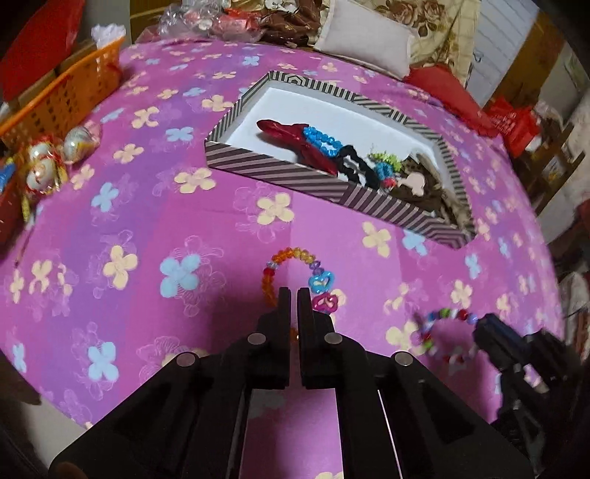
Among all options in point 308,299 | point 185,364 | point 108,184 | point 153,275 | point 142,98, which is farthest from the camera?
point 142,98

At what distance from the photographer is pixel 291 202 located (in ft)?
0.730

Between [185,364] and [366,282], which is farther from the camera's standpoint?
[366,282]

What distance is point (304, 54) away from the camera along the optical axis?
0.483 meters

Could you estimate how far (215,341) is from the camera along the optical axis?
0.151 metres

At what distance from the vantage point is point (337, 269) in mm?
198

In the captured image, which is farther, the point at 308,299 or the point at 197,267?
the point at 197,267

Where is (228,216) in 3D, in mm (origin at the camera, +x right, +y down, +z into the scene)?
(-58, -23, 202)

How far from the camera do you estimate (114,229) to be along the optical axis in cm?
17.1

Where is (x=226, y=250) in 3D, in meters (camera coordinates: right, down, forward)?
(-0.055, 0.008, 0.187)

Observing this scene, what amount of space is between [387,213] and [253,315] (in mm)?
164

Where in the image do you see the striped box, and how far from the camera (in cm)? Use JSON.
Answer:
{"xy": [280, 177], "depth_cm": 21.5}

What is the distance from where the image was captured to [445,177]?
0.969 ft

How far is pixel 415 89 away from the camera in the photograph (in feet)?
1.677

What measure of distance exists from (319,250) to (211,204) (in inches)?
4.33

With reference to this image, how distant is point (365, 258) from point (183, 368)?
18.3 cm

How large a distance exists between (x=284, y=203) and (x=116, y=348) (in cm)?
20.5

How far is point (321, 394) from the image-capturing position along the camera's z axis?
145 mm
